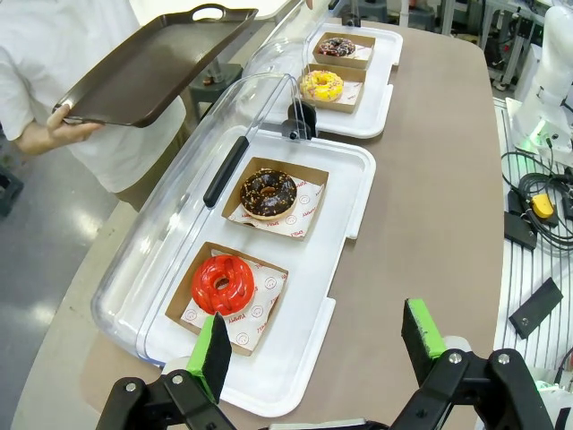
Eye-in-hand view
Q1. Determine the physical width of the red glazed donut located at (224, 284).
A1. About 3.6 inches

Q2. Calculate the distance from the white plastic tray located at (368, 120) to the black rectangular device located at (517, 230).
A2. About 16.6 inches

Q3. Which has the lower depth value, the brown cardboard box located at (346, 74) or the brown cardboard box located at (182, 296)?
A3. The brown cardboard box located at (182, 296)

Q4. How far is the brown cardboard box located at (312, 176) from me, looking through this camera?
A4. About 21.6 inches

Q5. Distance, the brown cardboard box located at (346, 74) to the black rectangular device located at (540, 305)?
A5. About 26.2 inches

